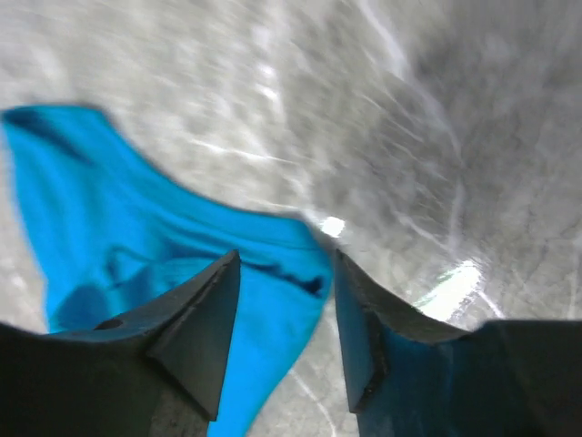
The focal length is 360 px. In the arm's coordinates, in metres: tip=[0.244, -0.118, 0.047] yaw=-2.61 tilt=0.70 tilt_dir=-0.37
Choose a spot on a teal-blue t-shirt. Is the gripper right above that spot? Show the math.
Teal-blue t-shirt: pixel (118, 234)
Where the gripper would land: (319, 234)
Offset right in the picture ≈ -0.146 m
Offset up in the picture ≈ -0.025 m
Picture right, in the arm's axes = (cos(yaw), sin(yaw)) = (cos(-2.61), sin(-2.61)) = (-0.862, -0.507)
Picture up, in the arm's axes = (-sin(yaw), cos(yaw)) = (0.507, -0.862)
Move = offset right * picture right + offset up * picture up = -0.146 * (-0.862, -0.507) + (-0.025) * (0.507, -0.862) = (0.113, 0.096) m
Goal = tip + move = (0.244, -0.118) + (0.113, 0.096) = (0.357, -0.022) m
Distance to move = sqrt(0.113^2 + 0.096^2) = 0.148 m
Lined up (within 0.02 m)? 0.148 >= 0.02, so no
